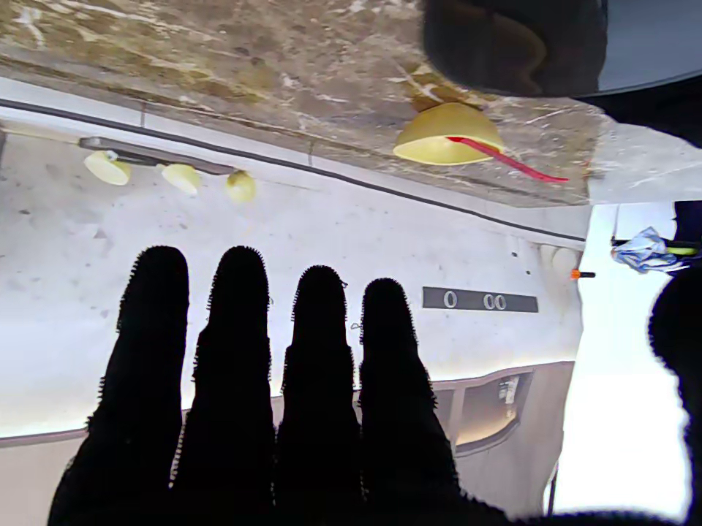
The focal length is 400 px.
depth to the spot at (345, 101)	15.1 inches
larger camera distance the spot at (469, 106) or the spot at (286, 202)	the spot at (286, 202)
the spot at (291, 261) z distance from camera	21.5 inches
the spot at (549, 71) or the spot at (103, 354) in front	the spot at (549, 71)
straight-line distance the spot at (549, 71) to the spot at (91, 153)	18.1 inches
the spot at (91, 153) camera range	16.4 inches
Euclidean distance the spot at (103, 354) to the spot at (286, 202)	11.7 inches
